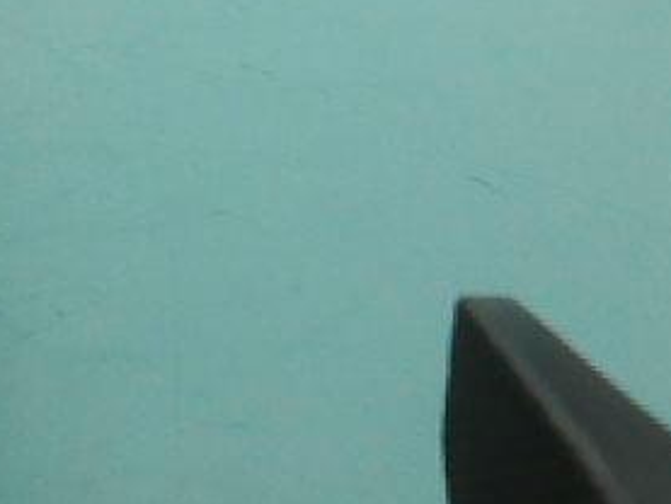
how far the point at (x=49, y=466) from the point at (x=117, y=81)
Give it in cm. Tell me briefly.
Estimated: 9.6 cm.
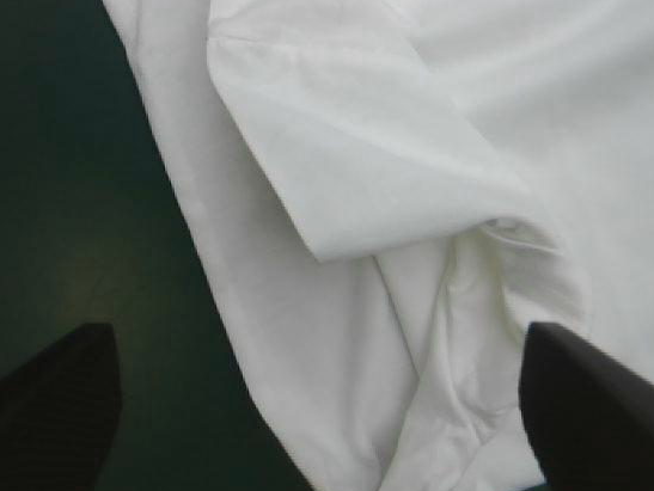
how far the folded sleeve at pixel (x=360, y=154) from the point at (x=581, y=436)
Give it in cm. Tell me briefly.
Estimated: 13.9 cm.
